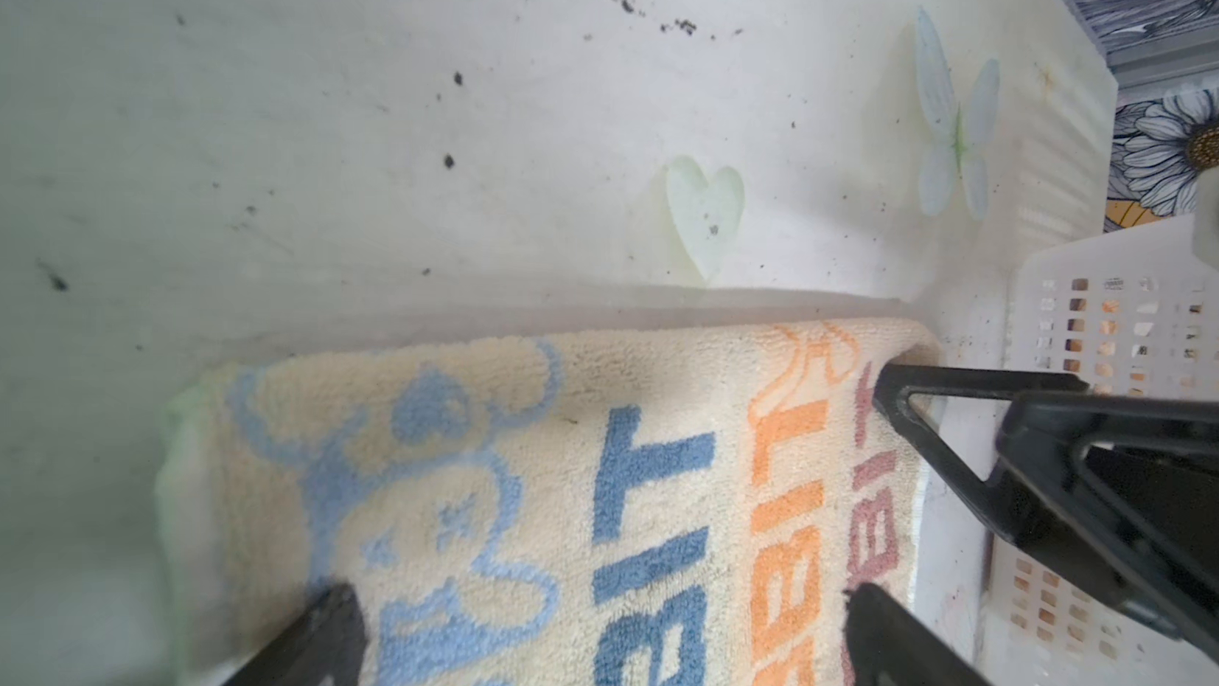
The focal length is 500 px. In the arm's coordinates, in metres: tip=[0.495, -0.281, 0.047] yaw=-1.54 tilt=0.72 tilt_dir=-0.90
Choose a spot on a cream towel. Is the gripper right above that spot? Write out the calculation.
Cream towel: pixel (602, 514)
Going straight down, the gripper lands at: (539, 565)
Error right in the picture ≈ 0.017 m
Error up in the picture ≈ 0.007 m
Picture right, in the arm's axes = (cos(yaw), sin(yaw)) = (cos(-1.54), sin(-1.54)) = (0.031, -1.000)
Picture up, in the arm's axes = (-sin(yaw), cos(yaw)) = (1.000, 0.031)
Move = error right · picture right + error up · picture up = 0.017 · (0.031, -1.000) + 0.007 · (1.000, 0.031) = (0.008, -0.017) m
New position = tip + move = (0.495, -0.281) + (0.008, -0.017) = (0.503, -0.298) m
Length of the move = √(0.008² + (-0.017)²) = 0.019 m
Lined up (within 0.02 m)? 0.019 < 0.02, so yes
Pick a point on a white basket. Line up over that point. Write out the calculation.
White basket: pixel (1122, 315)
Going straight down, the gripper lands at: (539, 565)
Error right in the picture ≈ 0.312 m
Error up in the picture ≈ 0.050 m
Picture right, in the arm's axes = (cos(yaw), sin(yaw)) = (cos(-1.54), sin(-1.54)) = (0.031, -1.000)
Picture up, in the arm's axes = (-sin(yaw), cos(yaw)) = (1.000, 0.031)
Move = error right · picture right + error up · picture up = 0.312 · (0.031, -1.000) + 0.050 · (1.000, 0.031) = (0.060, -0.310) m
New position = tip + move = (0.495, -0.281) + (0.060, -0.310) = (0.555, -0.591) m
Length of the move = √(0.060² + (-0.310)²) = 0.316 m
Lined up before moving (within 0.02 m)? 0.316 ≥ 0.02, so no
